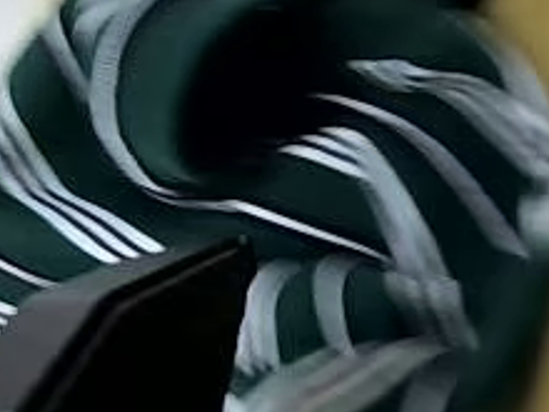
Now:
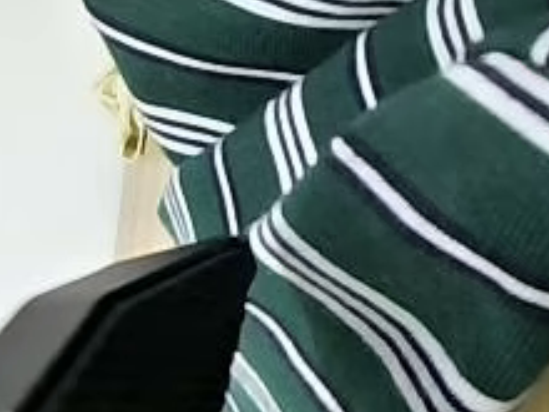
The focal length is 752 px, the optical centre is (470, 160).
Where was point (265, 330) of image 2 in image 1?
out of view
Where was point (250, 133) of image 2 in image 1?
hidden
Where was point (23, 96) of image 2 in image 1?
out of view
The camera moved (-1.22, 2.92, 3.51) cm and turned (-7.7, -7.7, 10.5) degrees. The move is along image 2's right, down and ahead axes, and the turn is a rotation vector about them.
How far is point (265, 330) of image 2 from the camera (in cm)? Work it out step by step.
Same point in image 1: out of view, so can't triangulate
Depth by eye ≈ 11.8 cm
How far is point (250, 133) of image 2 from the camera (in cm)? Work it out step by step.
Same point in image 1: hidden, so can't triangulate
Depth by eye ≈ 14.6 cm
